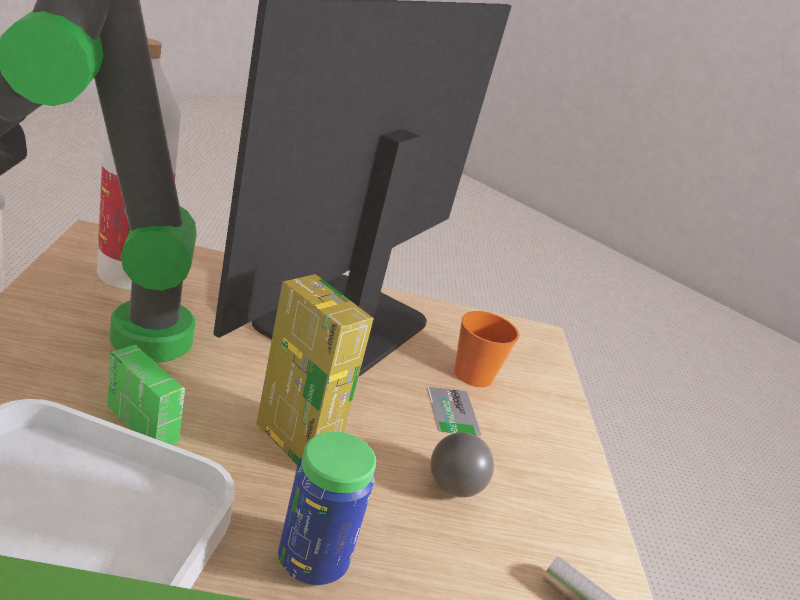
Seen from the camera, the box located at column 311, row 363 lies at a depth of 70 centimeters.
The estimated distance from the card located at column 453, row 411 to the box located at column 311, row 363 is 26 centimeters.
Measured from the camera, the closer of the card located at column 453, row 411 and the ball located at column 462, row 464 is the ball.
Relative to the camera, the spot at column 720, row 391 sits at a depth of 281 centimeters.
Looking at the spot at column 135, row 377 and the spot at column 479, row 401, what sits nearer the lens is the spot at column 135, row 377.
